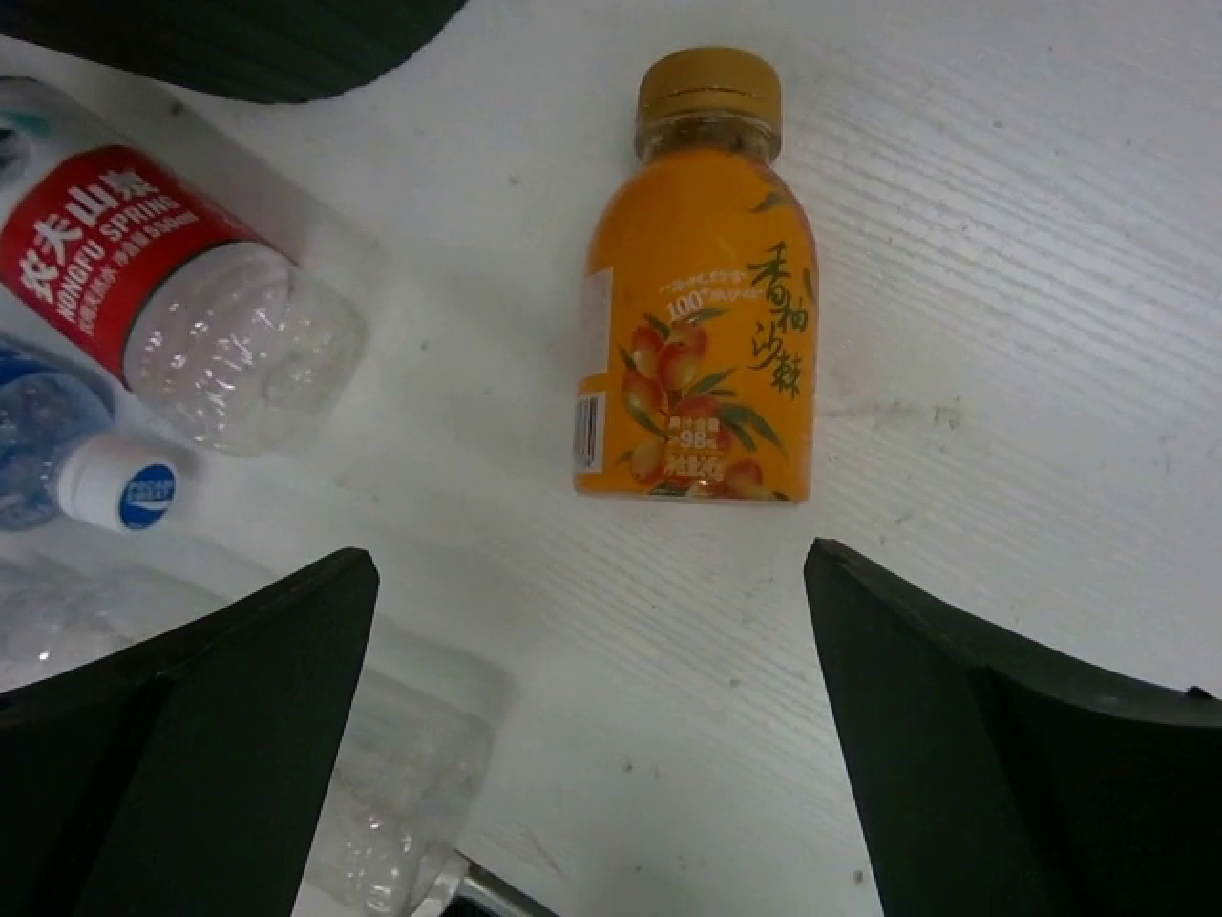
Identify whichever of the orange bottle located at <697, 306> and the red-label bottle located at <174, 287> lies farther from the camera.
red-label bottle
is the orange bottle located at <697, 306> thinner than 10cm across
yes
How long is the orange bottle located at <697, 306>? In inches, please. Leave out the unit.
4.6
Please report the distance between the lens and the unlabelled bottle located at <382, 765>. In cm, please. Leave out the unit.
29.7
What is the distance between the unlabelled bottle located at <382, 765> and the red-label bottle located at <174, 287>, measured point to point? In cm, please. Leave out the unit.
19.2
